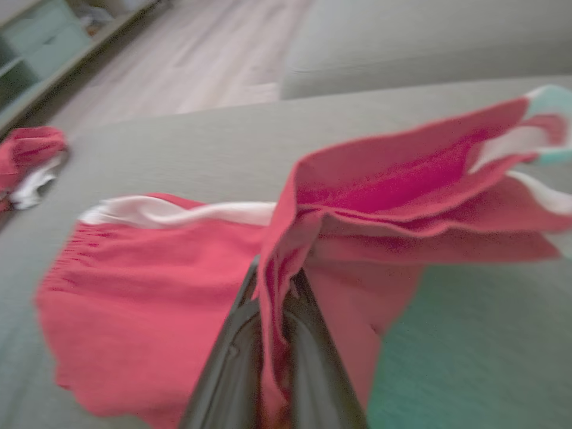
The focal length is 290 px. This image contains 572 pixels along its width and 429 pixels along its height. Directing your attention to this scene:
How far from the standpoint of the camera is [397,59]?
16.02 inches

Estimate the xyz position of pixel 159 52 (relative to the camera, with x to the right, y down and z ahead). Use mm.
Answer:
(-813, -1037, 1909)

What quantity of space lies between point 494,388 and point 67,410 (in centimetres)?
24.4

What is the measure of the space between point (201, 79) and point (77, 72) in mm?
1513

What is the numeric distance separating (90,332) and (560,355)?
0.719 ft

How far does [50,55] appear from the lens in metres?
1.725

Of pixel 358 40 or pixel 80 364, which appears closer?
pixel 80 364

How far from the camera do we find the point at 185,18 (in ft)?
7.344

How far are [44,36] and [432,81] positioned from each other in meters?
2.243

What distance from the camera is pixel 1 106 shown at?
167.6 centimetres

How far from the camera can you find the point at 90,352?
13.7 centimetres

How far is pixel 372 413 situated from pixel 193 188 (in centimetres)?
22.1

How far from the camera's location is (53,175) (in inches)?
15.47

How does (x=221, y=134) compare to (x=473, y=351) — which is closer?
(x=473, y=351)

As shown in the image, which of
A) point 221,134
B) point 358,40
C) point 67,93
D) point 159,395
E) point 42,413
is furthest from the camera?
point 67,93

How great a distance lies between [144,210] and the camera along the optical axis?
189 millimetres

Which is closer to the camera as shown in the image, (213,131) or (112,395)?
(112,395)

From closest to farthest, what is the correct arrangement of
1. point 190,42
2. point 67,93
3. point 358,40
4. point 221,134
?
1. point 221,134
2. point 358,40
3. point 190,42
4. point 67,93

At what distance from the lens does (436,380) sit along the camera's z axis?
0.128 meters

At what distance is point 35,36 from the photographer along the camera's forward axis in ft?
5.375

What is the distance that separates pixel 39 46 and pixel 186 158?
2.115 m

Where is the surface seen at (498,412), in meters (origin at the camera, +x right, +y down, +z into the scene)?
(0.088, 0.081, 0.116)

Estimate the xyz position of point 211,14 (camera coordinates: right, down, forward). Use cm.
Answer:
(-51.1, -137.3, 207.8)
